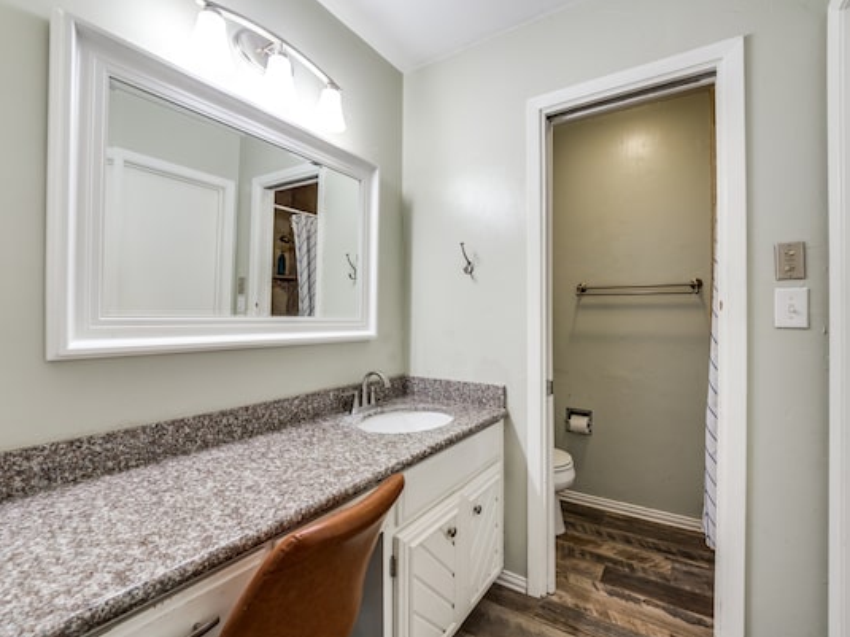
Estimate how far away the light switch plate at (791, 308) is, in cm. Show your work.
Opposite edges: (791, 287), (791, 328)
True span ≈ 12.4 cm
Apparent span = 328 − 287 = 41 px
Focal length ≈ 400 px
Distance from the camera = focal length × true span ÷ apparent span = 400 × 12.4 ÷ 41 = 121.0 cm
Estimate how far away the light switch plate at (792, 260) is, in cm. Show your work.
Opposite edges: (790, 241), (790, 280)
True span ≈ 11.6 cm
Apparent span = 280 − 241 = 39 px
Distance from the camera = focal length × true span ÷ apparent span = 400 × 11.6 ÷ 39 = 119.0 cm
